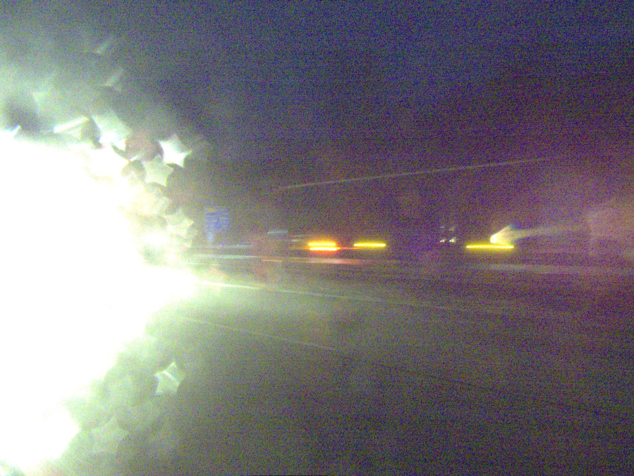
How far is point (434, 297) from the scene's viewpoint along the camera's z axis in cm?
953

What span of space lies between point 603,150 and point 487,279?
8.36 metres

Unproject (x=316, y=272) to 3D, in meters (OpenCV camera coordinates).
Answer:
(-0.05, 1.01, 11.99)

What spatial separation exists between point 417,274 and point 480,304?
1.70 metres

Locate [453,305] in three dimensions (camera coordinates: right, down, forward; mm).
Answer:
(3036, 1456, 9057)

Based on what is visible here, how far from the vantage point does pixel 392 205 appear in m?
18.5

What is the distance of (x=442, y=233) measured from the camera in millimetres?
17065

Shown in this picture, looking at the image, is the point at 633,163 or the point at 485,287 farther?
the point at 633,163

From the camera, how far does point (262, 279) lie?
13446 mm

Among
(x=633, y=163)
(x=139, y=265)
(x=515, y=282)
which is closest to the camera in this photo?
(x=515, y=282)

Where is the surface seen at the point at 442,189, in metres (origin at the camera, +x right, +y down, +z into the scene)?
(5.23, -2.00, 17.02)

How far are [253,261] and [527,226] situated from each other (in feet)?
33.5

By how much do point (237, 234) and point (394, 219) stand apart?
2508cm

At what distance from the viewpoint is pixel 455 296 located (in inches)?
371

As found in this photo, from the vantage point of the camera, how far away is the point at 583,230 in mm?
14205

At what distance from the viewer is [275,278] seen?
523 inches

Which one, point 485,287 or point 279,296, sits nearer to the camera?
point 485,287

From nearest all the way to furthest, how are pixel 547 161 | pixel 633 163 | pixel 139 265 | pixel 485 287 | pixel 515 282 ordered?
pixel 515 282
pixel 485 287
pixel 633 163
pixel 547 161
pixel 139 265

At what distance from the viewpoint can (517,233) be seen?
15.4 metres

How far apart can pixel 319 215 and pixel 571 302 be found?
1402 centimetres

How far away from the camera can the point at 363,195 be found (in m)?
19.3

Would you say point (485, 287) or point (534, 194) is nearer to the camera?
point (485, 287)

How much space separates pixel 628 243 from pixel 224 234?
3506 centimetres
